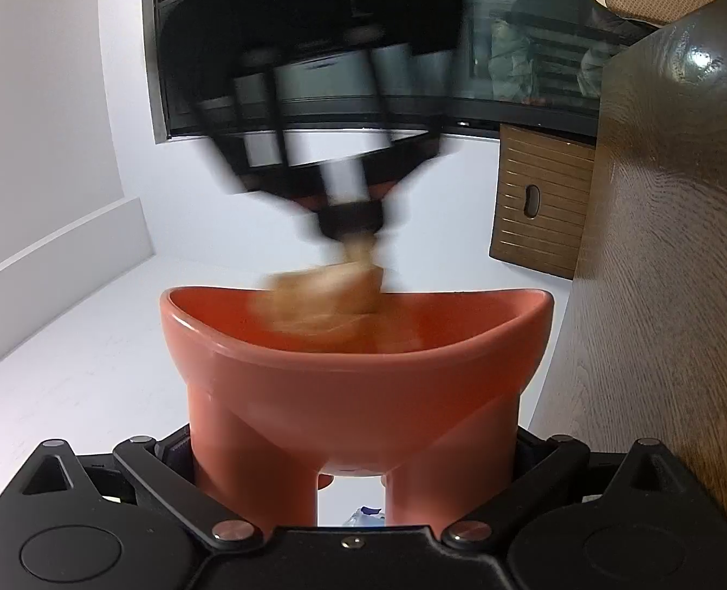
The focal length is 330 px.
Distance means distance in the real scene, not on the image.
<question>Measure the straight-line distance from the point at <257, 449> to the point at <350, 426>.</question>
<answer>about 3.1 centimetres</answer>
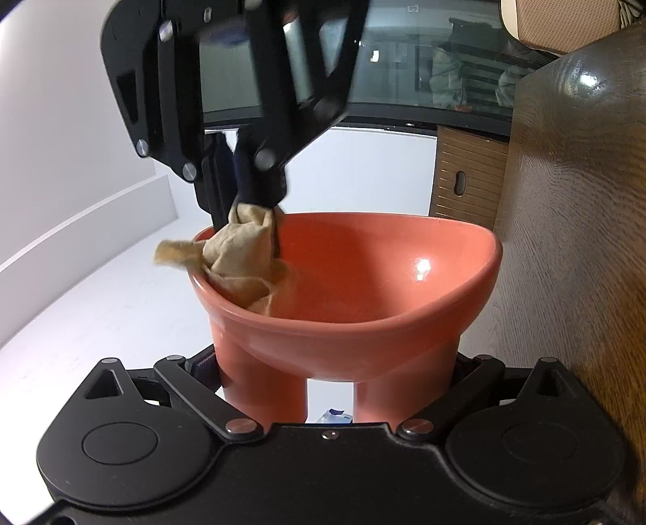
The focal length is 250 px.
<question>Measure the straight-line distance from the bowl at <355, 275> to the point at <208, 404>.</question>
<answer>about 13.1 centimetres</answer>
